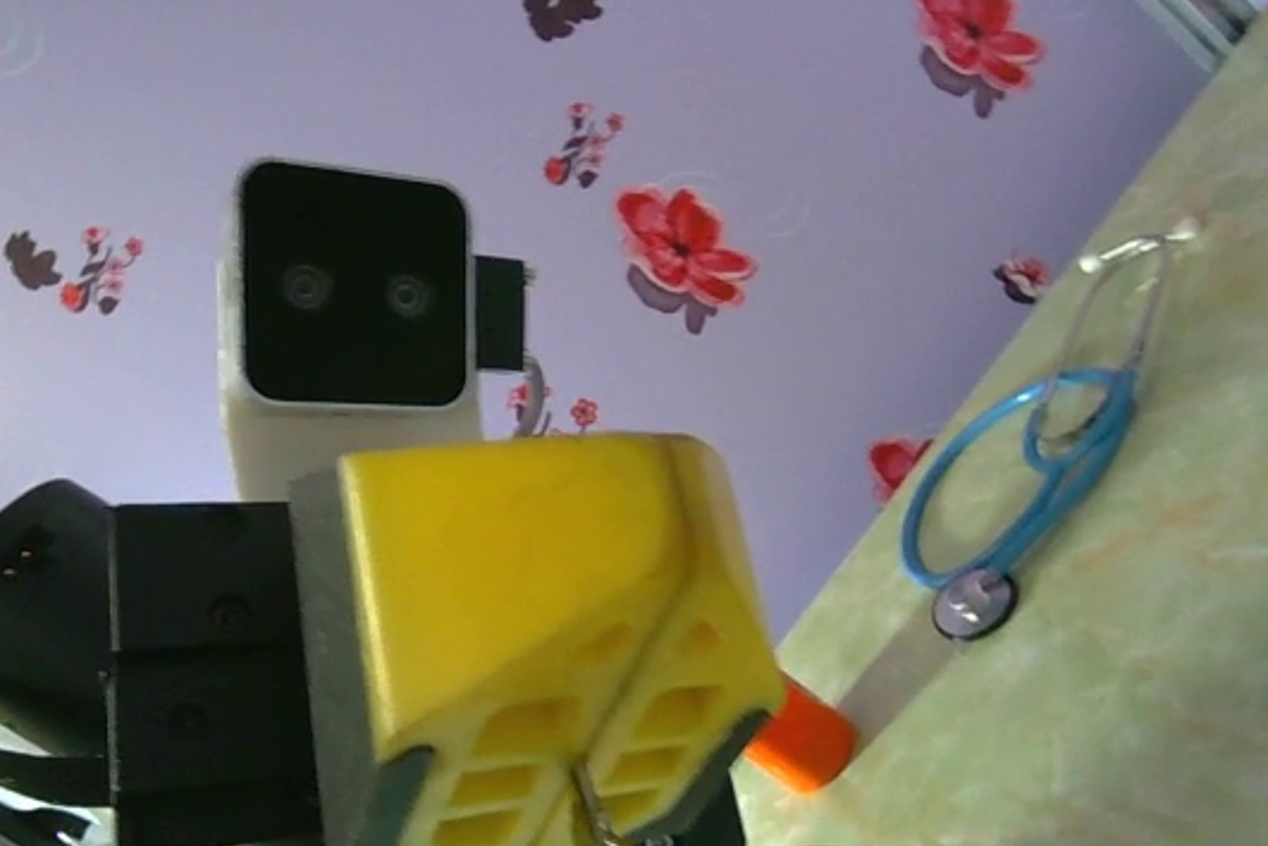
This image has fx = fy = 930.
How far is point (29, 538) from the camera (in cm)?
20.4
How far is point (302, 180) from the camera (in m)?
0.162
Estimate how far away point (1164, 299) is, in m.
0.527
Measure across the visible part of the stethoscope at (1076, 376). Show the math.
Real size ≈ 26.0 cm
Endpoints: (935, 592), (1173, 230)
Size in the image = √((1173 − 935)² + (592 − 230)²) = 433 px
